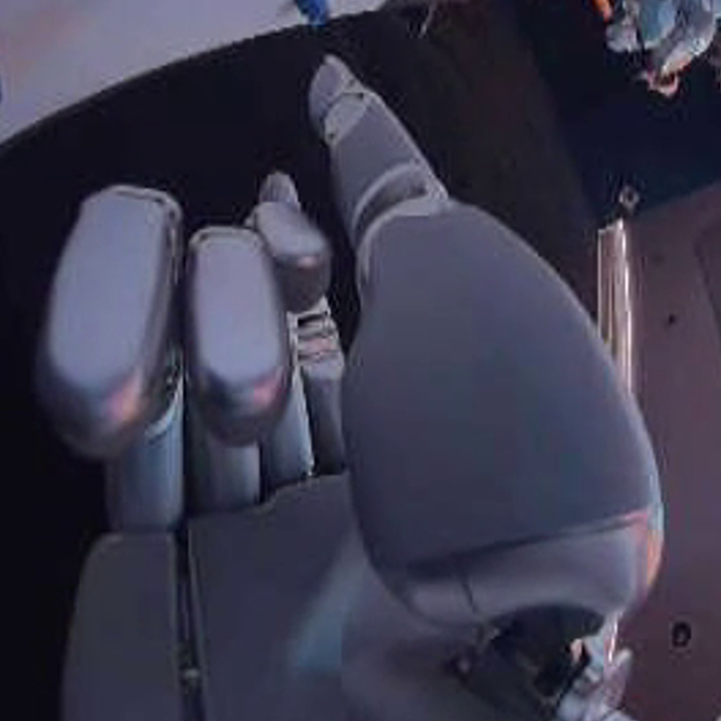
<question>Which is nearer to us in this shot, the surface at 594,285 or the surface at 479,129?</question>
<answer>the surface at 479,129</answer>
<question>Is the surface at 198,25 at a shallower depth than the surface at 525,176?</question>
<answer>yes</answer>
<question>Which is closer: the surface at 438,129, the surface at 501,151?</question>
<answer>the surface at 438,129</answer>
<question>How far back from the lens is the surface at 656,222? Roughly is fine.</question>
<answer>approx. 2.1 meters</answer>
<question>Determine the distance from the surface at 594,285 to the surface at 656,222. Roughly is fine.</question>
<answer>approx. 0.8 meters</answer>
